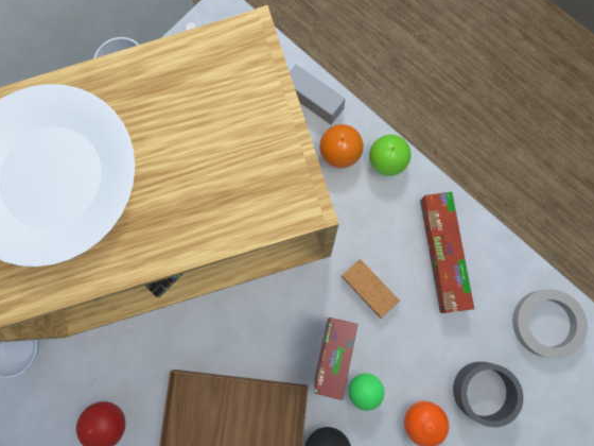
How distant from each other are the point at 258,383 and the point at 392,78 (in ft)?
4.64

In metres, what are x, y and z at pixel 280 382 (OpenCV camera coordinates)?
(-0.027, 0.260, 0.849)

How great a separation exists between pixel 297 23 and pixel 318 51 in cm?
14.1

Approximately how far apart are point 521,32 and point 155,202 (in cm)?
181.5

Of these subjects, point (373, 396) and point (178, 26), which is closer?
point (373, 396)

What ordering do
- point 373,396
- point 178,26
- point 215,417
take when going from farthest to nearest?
point 178,26 → point 215,417 → point 373,396

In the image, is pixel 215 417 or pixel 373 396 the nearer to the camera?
pixel 373 396

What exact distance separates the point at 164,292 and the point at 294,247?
233 mm

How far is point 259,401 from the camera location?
2.806 ft

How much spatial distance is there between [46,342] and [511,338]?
784 mm

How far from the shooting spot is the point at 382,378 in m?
0.86

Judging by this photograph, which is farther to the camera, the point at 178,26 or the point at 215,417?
the point at 178,26

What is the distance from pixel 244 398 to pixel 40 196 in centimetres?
45.7

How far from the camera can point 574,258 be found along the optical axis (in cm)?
180.2

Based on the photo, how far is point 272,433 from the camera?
846 millimetres

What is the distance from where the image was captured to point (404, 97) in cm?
193.1

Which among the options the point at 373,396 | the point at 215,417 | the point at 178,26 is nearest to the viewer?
the point at 373,396

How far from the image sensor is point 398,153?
33.95 inches

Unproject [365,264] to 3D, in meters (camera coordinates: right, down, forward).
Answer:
(0.114, 0.070, 0.873)

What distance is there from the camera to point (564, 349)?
83.5 centimetres

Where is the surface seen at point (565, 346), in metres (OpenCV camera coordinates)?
(0.426, 0.196, 0.836)

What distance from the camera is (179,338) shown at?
882 mm

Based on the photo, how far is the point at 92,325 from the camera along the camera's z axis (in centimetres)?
87.6
